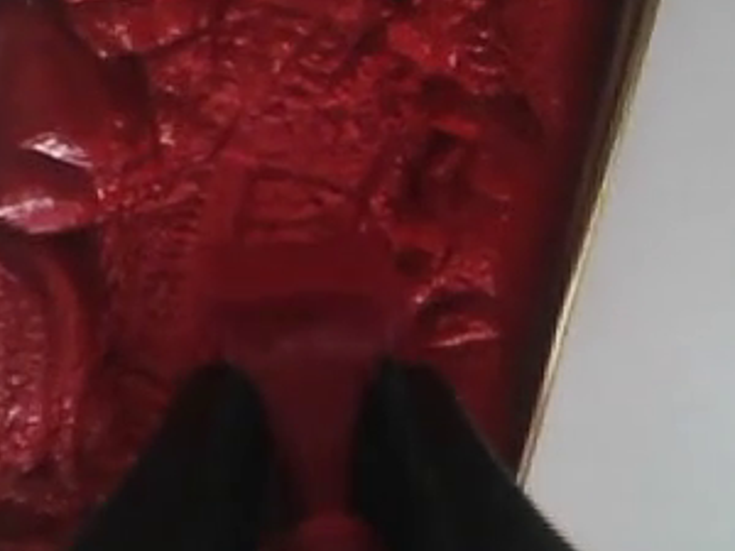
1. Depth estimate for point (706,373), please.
Around 19.0 cm.
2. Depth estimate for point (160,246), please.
Around 17.4 cm.
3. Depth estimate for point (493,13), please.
Around 16.1 cm.
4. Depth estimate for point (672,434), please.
Around 19.3 cm.
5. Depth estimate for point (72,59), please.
Around 15.6 cm.
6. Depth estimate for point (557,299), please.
Around 17.7 cm.
